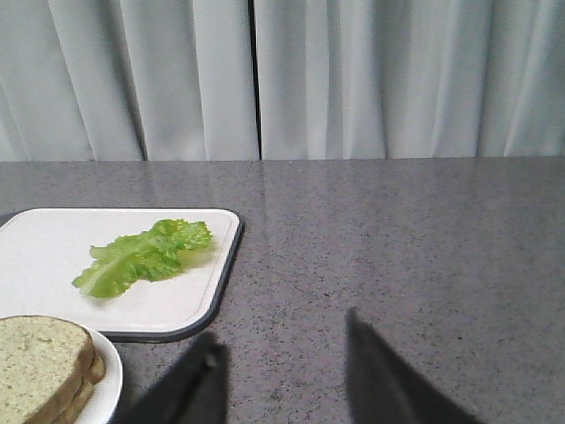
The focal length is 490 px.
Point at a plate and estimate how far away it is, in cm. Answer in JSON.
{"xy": [102, 397], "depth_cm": 37.4}
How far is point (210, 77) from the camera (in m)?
0.746
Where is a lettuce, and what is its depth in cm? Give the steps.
Location: (143, 256)
Edge pixels: (74, 285), (210, 231)
Apparent span = √((210 - 74)² + (285 - 231)²) = 146 px
Real span ≈ 15.0 cm
Depth = focal length × real span / apparent span = 490 × 15.0 / 146 = 50.3 cm
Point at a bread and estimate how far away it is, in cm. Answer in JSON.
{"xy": [12, 377], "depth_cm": 32.8}
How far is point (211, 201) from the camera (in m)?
0.683
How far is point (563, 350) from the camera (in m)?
0.409
